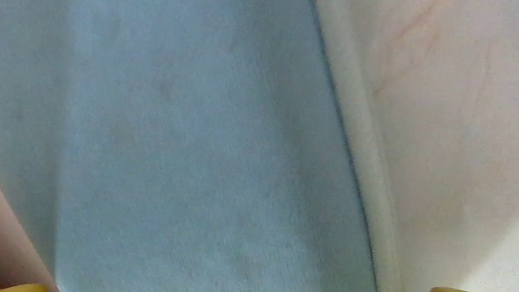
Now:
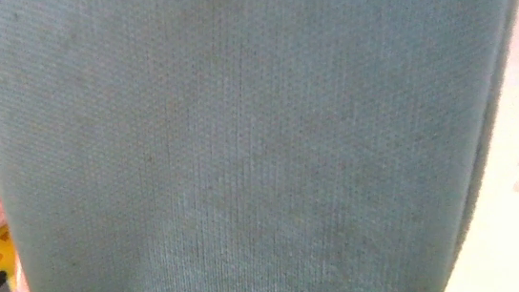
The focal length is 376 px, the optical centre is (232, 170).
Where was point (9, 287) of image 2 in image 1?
out of view
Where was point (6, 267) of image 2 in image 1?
out of view
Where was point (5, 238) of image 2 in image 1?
out of view
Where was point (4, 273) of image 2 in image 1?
out of view
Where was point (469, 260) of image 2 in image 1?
out of view
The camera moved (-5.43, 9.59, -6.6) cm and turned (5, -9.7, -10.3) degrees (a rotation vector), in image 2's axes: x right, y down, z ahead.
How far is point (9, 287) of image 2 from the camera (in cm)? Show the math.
In image 1: out of view, so can't triangulate
Estimated depth ≈ 18.4 cm
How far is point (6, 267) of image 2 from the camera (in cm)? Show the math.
In image 1: out of view, so can't triangulate
Estimated depth ≈ 18.3 cm
